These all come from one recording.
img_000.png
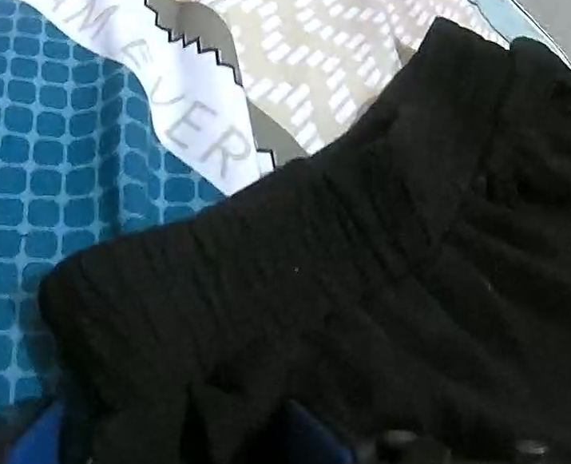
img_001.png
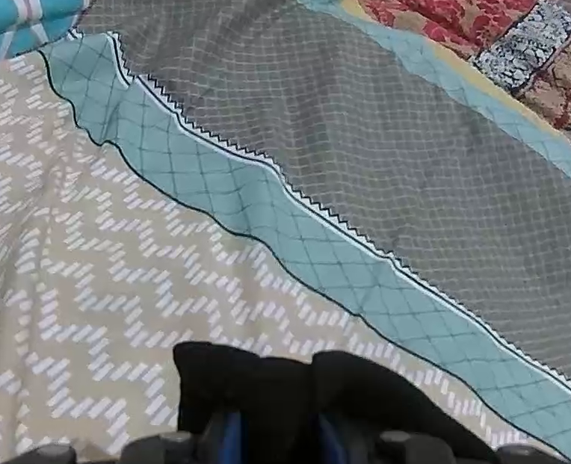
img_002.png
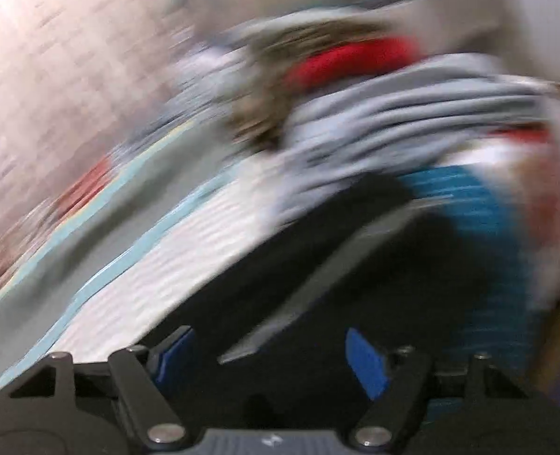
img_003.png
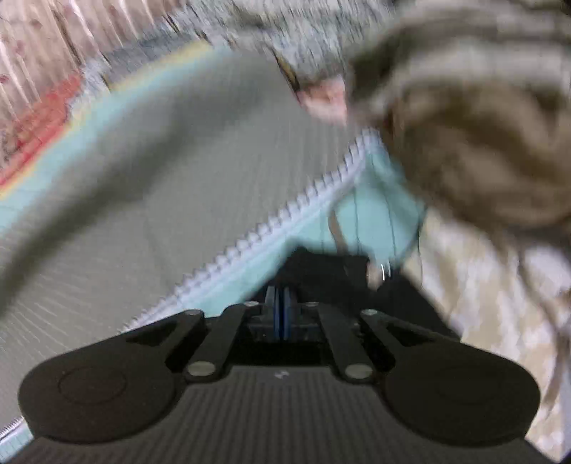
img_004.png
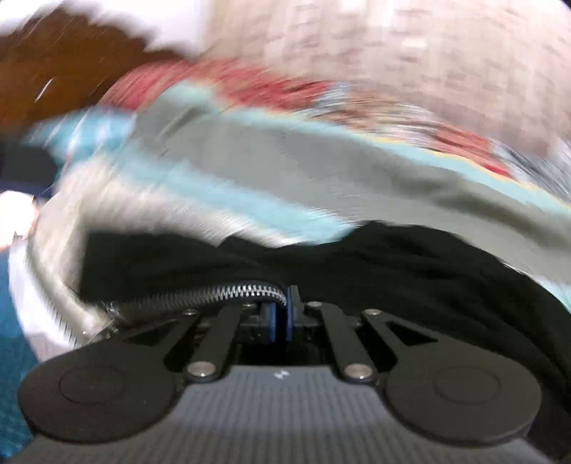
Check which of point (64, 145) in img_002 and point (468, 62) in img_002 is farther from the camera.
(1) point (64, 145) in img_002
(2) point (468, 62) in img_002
(1)
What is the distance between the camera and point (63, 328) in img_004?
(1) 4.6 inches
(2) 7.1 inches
(2)
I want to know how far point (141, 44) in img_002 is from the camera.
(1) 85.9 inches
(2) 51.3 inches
(2)
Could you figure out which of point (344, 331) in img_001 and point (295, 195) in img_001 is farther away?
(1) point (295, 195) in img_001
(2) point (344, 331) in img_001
(1)
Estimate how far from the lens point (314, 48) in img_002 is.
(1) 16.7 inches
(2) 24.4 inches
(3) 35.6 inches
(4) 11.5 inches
(1)
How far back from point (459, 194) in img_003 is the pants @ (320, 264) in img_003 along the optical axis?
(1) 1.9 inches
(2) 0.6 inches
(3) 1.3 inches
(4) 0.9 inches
(1)
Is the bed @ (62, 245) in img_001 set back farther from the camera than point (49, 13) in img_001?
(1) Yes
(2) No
(2)
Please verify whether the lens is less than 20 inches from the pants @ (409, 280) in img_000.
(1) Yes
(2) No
(1)
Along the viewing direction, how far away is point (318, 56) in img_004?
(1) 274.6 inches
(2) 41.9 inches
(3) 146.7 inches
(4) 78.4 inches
(2)
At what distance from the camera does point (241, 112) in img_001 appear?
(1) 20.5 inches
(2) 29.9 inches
(1)
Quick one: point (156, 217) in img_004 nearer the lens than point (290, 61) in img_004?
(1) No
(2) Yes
(2)
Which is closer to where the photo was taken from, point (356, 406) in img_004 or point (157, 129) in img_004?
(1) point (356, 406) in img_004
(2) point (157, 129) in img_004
(1)
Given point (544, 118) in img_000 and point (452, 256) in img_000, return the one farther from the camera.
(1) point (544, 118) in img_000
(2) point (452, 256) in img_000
(1)
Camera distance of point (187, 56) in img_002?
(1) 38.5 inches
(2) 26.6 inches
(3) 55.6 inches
(3)
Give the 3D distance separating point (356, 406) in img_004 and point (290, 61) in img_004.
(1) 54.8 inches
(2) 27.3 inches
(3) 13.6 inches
(1)
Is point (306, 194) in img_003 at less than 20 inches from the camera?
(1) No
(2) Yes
(2)
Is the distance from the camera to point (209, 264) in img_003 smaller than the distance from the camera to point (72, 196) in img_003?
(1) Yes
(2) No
(1)
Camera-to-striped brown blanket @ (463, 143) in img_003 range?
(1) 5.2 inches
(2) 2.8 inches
(1)
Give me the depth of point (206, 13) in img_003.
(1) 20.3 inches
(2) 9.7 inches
(1)
